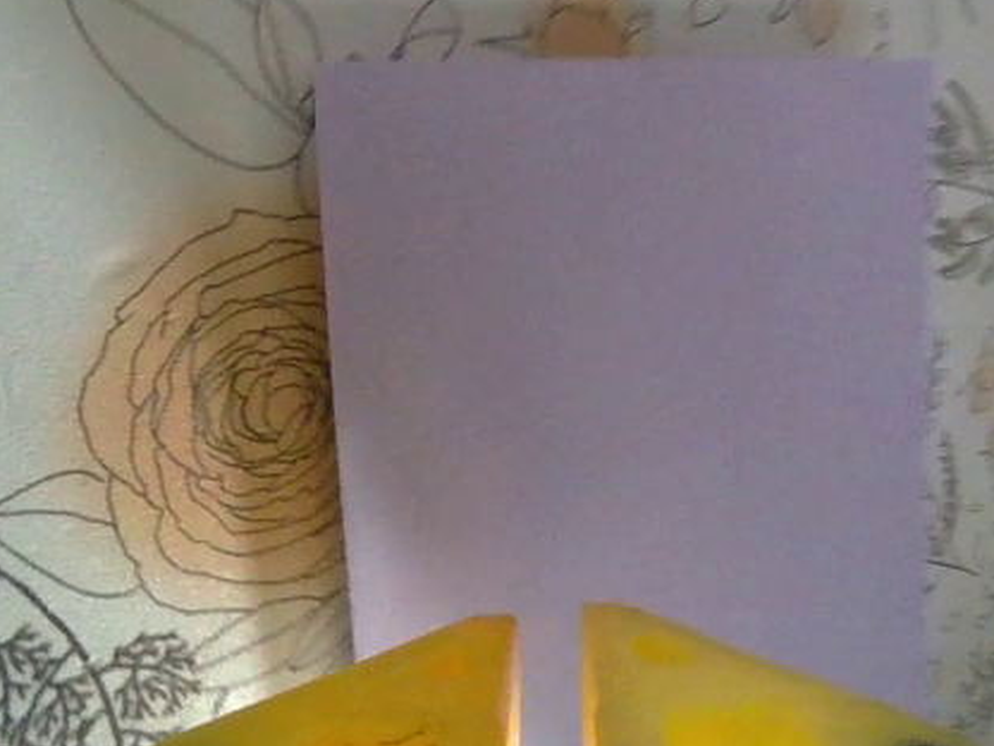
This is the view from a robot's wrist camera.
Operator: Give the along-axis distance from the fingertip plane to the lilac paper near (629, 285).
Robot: ~0.026 meters
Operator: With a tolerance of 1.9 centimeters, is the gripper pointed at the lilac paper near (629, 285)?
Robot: no
